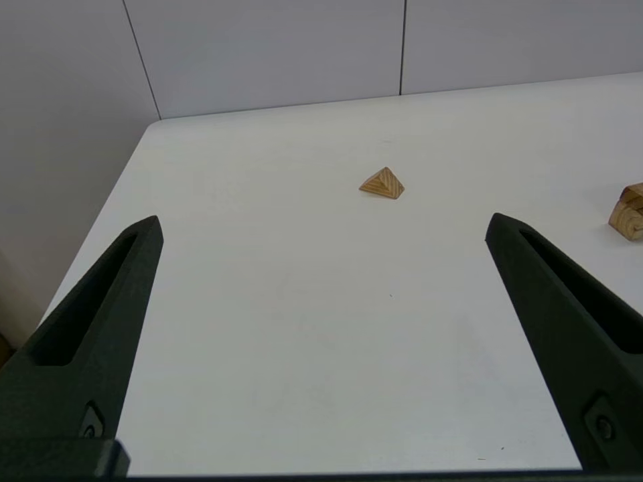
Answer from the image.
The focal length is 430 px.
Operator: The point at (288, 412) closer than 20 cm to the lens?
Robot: no
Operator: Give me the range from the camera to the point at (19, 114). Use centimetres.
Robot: Estimated at 69.3 cm.
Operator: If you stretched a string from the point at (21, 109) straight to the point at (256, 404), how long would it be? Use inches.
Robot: About 26.7 in apart.
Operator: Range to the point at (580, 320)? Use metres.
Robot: I'd say 0.086 m.
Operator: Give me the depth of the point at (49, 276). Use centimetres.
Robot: About 94.8 cm from the camera.
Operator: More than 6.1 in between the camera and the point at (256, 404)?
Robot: yes
